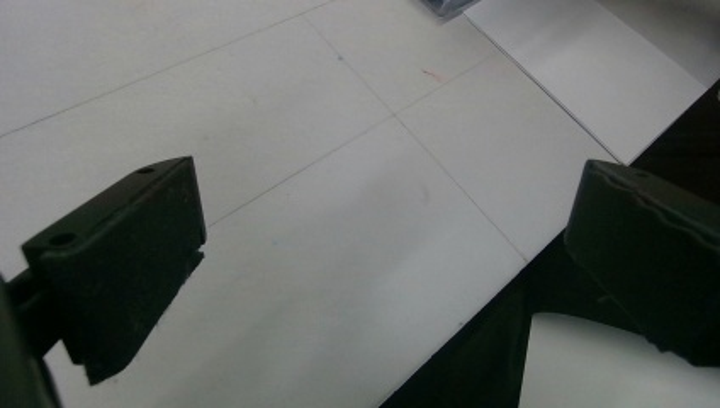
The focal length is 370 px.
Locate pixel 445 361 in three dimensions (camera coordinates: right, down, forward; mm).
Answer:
(38, 69, 161)

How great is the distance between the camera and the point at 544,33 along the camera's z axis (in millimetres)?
258

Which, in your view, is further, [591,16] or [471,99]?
[591,16]

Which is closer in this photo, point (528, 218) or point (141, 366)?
point (141, 366)

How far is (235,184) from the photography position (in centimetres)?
17.9

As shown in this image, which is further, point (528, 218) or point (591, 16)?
point (591, 16)

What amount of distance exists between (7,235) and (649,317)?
0.218 meters

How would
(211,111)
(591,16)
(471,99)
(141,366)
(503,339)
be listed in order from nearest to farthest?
(141,366) < (503,339) < (211,111) < (471,99) < (591,16)

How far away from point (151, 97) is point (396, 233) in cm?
14.5

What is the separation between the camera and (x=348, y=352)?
0.157 metres

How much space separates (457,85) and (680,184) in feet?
0.488

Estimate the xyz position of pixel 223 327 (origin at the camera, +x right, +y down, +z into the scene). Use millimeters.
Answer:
(-57, 51, 153)

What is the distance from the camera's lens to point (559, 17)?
26.7cm

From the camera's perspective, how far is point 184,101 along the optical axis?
0.193 meters

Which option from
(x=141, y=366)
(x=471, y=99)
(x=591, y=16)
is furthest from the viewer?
(x=591, y=16)

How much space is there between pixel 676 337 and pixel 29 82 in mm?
263

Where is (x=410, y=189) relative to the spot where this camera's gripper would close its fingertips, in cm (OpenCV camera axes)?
(2.1, -0.3, 8.5)

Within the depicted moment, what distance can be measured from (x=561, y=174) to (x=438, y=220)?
3.32 inches

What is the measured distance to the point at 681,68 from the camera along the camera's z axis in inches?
10.47

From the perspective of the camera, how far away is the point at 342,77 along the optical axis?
216 millimetres

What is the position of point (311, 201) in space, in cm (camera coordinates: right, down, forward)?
(-2.4, -0.1, 18.2)

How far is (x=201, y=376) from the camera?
0.144 m

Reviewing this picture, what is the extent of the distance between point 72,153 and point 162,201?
141 millimetres

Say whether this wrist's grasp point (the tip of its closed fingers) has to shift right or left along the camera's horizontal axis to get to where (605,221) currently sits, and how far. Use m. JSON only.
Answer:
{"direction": "right", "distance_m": 0.044}

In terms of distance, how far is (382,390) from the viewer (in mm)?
153

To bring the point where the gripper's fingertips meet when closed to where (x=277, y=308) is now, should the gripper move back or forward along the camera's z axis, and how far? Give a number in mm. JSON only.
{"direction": "forward", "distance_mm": 51}

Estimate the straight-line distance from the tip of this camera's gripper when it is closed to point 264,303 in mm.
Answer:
84
